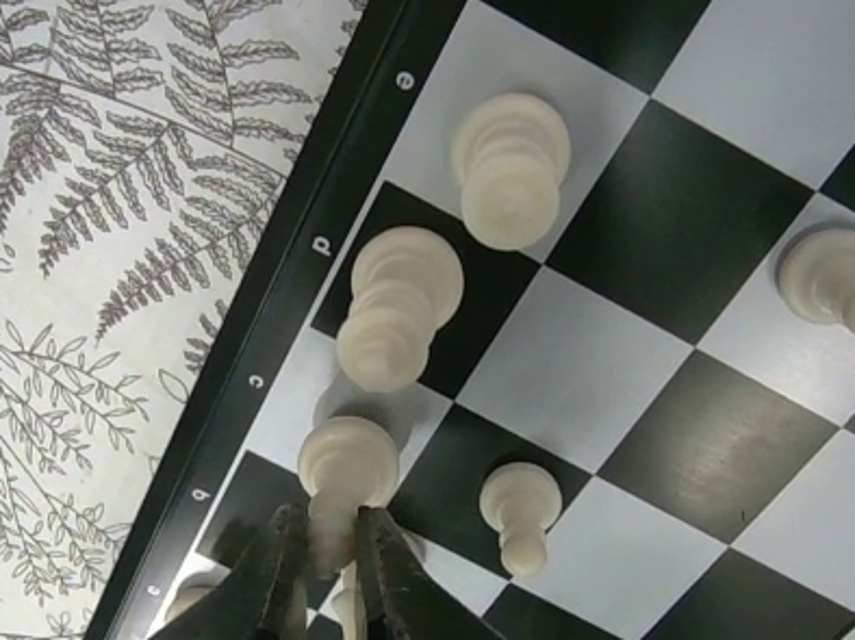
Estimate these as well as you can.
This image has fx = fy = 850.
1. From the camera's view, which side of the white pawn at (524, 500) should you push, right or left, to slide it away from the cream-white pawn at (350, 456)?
left
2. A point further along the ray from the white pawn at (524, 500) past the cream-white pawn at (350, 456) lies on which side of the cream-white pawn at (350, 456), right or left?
left
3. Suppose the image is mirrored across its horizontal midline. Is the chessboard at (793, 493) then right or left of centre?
right
